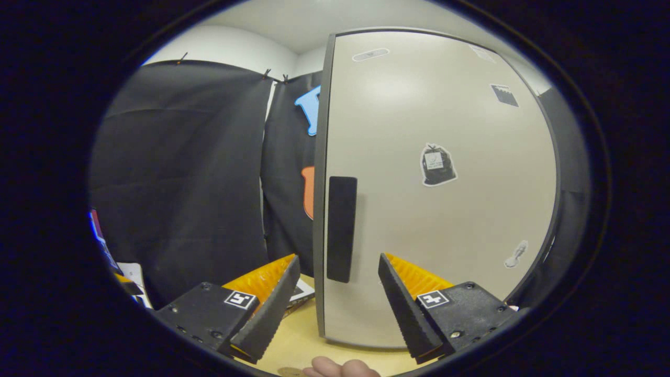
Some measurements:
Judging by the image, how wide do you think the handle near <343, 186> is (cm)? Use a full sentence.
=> The handle near <343, 186> measures 2.7 centimetres across.
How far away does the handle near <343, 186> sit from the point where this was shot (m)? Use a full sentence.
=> Seen from the camera, the handle near <343, 186> lies at a depth of 0.165 metres.
